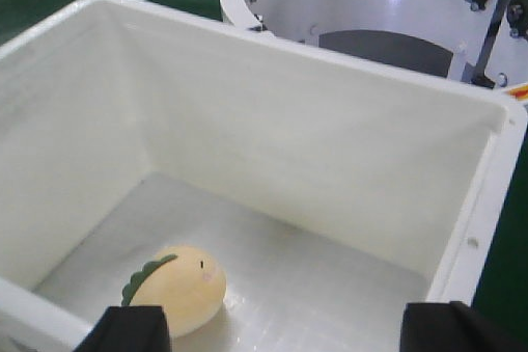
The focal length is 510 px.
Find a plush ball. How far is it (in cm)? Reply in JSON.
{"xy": [183, 282], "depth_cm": 38.9}
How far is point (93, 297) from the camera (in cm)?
48.5
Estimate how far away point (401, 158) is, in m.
0.416
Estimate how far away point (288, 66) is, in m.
0.409
